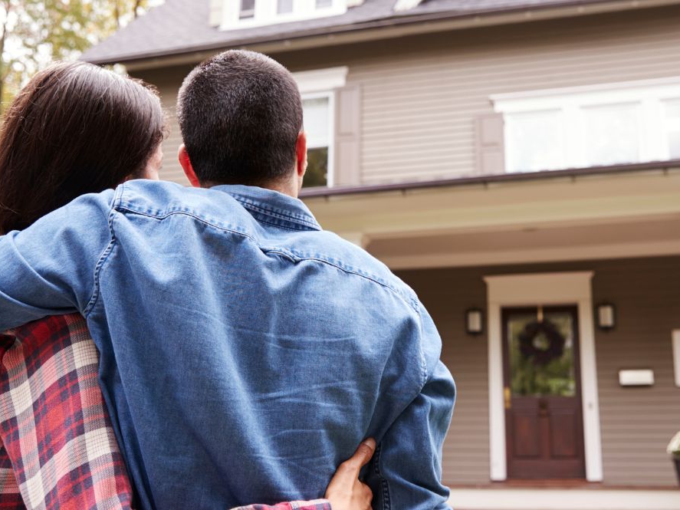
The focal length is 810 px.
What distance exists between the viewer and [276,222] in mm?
1074

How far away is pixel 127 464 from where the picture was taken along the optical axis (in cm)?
93

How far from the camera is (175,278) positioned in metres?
0.92

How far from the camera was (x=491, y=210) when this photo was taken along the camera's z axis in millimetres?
7101

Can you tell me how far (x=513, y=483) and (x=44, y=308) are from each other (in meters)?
7.80

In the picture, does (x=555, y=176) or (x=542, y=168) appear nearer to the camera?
(x=555, y=176)

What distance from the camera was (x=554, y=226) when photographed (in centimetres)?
722

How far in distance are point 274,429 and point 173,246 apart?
0.79 feet

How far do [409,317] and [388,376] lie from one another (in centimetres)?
9

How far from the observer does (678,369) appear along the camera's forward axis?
27.2 feet

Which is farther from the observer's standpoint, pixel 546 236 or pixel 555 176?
pixel 546 236

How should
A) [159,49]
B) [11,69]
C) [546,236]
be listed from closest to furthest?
[546,236] → [159,49] → [11,69]

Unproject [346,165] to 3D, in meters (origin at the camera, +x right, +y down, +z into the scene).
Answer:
(0.07, -1.02, 9.18)

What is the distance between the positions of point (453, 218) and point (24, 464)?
6.49 metres

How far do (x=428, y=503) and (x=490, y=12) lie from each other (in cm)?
847

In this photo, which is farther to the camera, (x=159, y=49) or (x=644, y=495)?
(x=159, y=49)

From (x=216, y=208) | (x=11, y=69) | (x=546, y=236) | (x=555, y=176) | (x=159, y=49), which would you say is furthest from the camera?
(x=11, y=69)

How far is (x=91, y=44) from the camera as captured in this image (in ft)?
54.1

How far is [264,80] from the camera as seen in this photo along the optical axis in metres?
1.12

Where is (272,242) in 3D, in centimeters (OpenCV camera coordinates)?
(-8, -2, 101)

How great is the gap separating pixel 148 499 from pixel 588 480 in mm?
8167

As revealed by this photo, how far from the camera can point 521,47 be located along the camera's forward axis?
9069 millimetres

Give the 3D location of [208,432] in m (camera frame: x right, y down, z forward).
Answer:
(-0.14, 0.20, 0.89)
